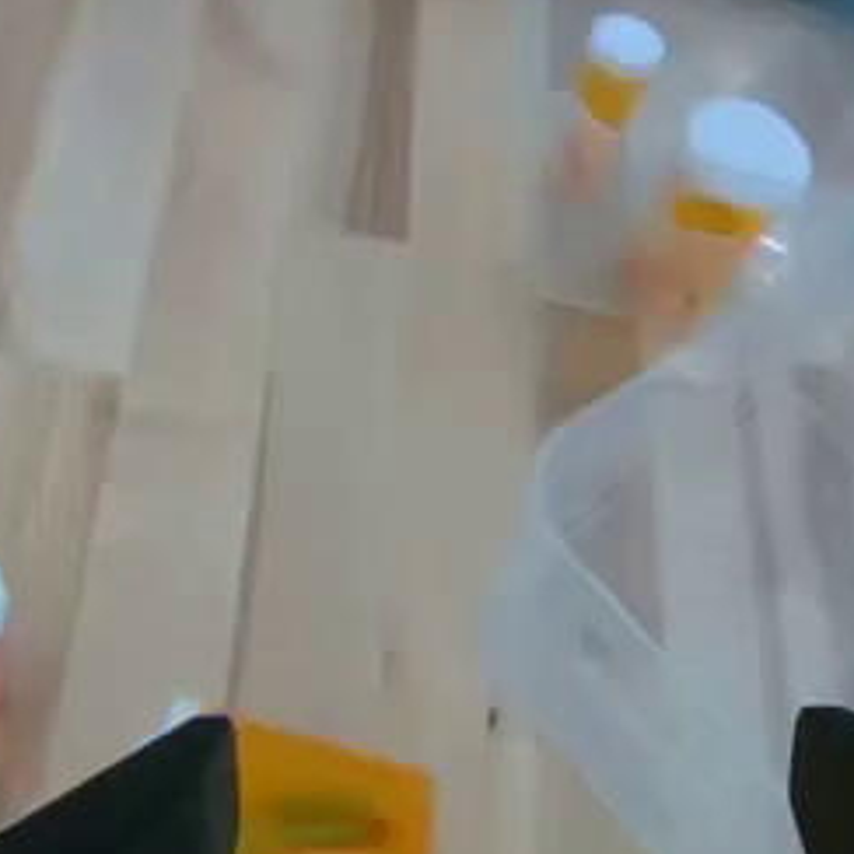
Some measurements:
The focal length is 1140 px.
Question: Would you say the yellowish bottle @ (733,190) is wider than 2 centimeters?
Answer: Yes

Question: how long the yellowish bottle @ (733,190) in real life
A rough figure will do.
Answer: Probably 9 centimeters.

